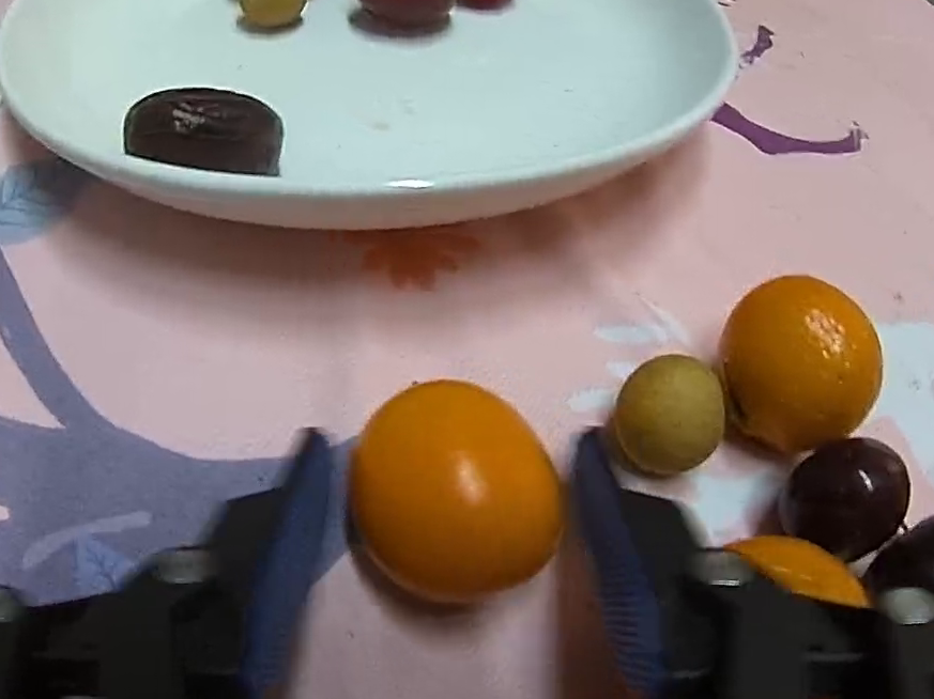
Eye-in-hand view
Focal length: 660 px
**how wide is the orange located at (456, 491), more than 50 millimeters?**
No

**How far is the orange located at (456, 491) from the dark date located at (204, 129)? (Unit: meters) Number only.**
0.096

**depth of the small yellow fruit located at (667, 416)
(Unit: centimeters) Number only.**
12.3

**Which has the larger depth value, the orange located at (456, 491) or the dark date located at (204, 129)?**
dark date

